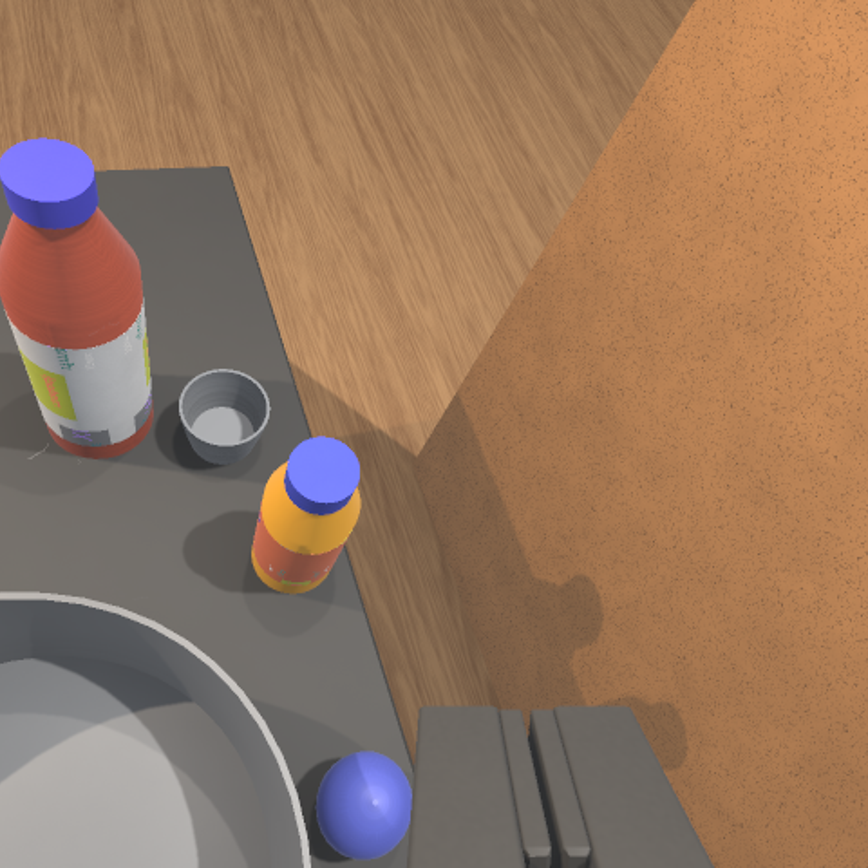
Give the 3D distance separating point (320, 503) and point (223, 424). Approx. 6 inches.
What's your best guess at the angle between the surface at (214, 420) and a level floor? Approx. 1 deg.
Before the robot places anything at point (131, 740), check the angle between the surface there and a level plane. Approx. 0 deg.
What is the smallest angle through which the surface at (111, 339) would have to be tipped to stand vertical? Approx. 0 deg.
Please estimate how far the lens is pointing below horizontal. Approx. 57 deg.
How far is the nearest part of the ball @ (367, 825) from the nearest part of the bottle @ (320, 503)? Approx. 3 inches.
